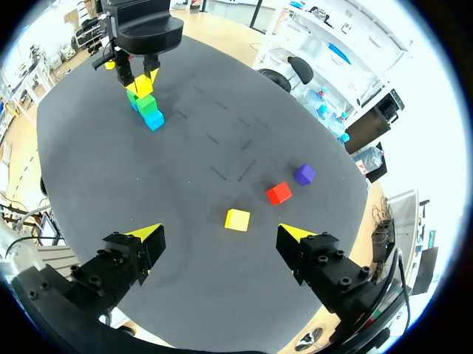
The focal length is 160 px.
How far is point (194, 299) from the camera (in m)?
0.199
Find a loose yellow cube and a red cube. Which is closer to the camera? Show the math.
Loose yellow cube: pixel (236, 220), depth ≈ 23.1 cm
Red cube: pixel (278, 194), depth ≈ 25.8 cm
Compare the depths: 23.1 < 25.8
Closer to the camera: loose yellow cube
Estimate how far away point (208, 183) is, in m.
0.273
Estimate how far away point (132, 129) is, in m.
0.277
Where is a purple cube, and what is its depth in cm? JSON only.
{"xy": [303, 173], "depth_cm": 28.3}
